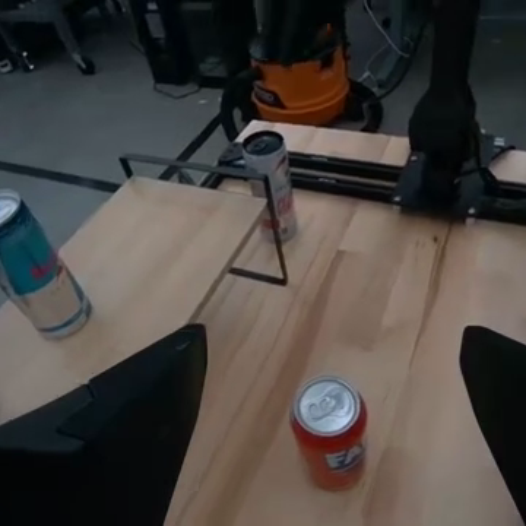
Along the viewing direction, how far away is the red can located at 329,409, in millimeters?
approx. 384 mm
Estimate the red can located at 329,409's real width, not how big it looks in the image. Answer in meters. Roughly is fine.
approx. 0.06 m
